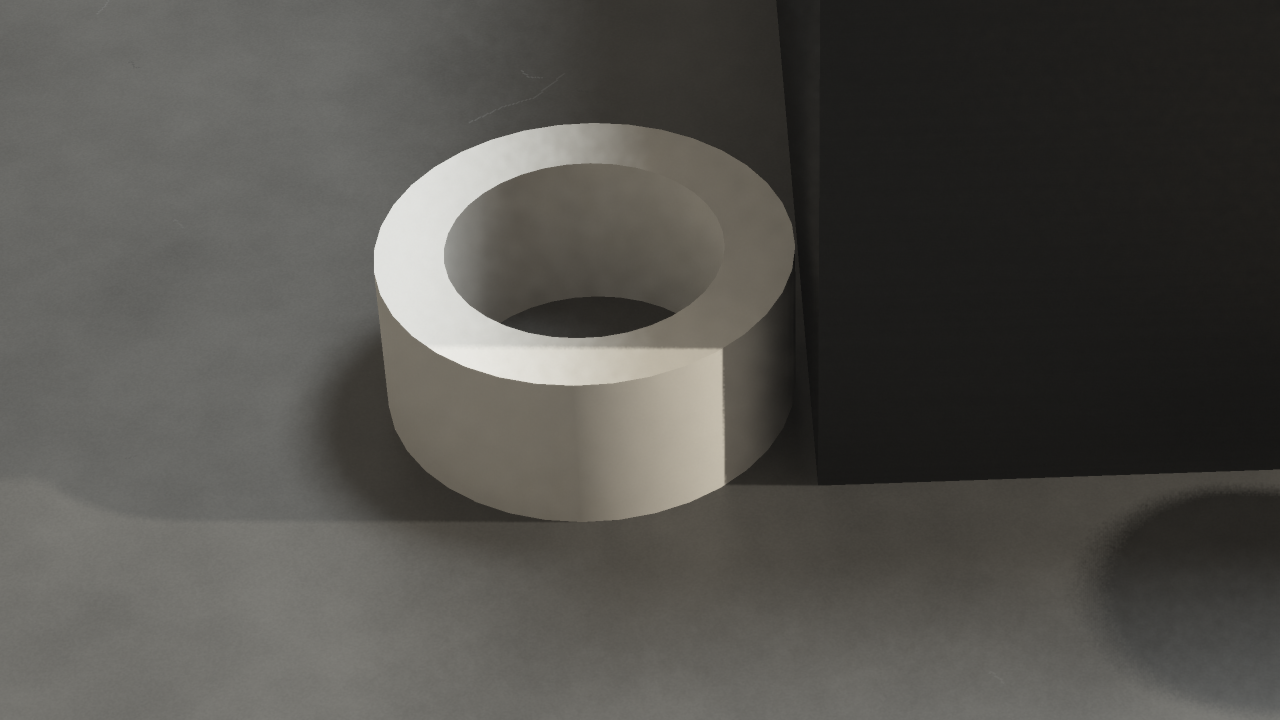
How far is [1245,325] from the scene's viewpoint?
0.831 meters

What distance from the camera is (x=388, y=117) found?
1.000 meters

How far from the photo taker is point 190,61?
3.368ft

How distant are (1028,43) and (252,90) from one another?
1.059 ft

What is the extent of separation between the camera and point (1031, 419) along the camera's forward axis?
851mm

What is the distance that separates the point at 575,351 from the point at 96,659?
0.480 ft

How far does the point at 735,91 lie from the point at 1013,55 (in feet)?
0.779

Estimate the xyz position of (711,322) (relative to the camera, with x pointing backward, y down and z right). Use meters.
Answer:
(-0.844, -0.010, 0.019)

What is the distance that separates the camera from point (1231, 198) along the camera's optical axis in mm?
804

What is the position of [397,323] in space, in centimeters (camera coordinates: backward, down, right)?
(-84.9, -1.0, -6.4)

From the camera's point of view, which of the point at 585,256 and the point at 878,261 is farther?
the point at 585,256

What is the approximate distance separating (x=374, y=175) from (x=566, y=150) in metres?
0.095

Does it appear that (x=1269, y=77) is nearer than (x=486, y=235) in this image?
Yes

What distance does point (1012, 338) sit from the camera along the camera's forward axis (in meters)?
0.833

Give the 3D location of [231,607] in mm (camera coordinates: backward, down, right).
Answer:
(-837, 64, -106)

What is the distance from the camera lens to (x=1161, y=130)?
790mm

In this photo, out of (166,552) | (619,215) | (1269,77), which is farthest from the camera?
(619,215)

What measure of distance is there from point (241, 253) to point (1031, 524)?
25.4 centimetres

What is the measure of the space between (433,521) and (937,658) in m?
0.142

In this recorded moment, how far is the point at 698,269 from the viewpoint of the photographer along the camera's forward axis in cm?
90.3

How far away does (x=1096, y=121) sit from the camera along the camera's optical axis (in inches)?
31.03

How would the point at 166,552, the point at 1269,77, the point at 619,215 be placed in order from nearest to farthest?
the point at 1269,77, the point at 166,552, the point at 619,215
